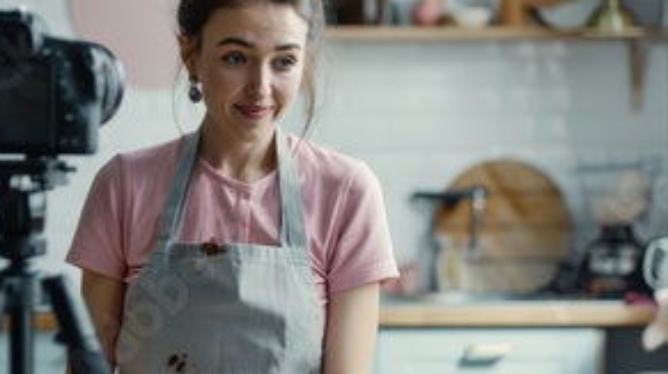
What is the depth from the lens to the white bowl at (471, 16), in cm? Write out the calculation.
Opposite edges: (450, 15), (491, 15)
True span across the view ≈ 12.7 cm
Apparent span = 491 - 450 = 41 px
Focal length ≈ 1400 px
Depth = focal length × true span / apparent span = 1400 × 12.7 / 41 = 433.7 cm
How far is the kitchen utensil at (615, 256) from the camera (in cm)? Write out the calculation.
Opposite edges: (612, 223), (612, 296)
True span across the view ≈ 21.6 cm
Apparent span = 296 - 223 = 73 px
Depth = focal length × true span / apparent span = 1400 × 21.6 / 73 = 414.2 cm
